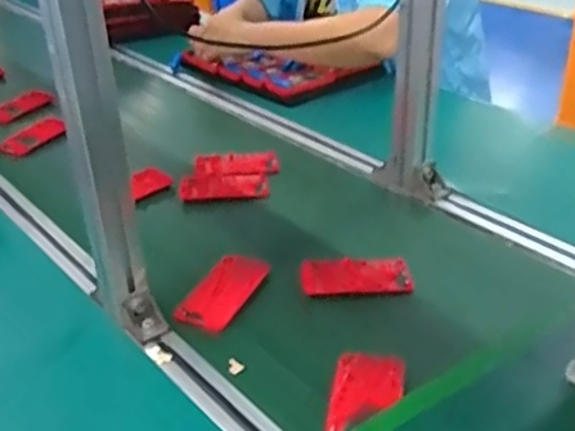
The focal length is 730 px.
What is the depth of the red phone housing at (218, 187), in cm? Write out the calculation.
Endpoints: (178, 189), (269, 188)
Real size: about 13.0 cm
Size in the image = sqrt((269 - 178)^2 + (189 - 188)^2) = 91 px
Distance = focal length * real size / size in the image = 730 * 13.0 / 91 = 104.3 cm
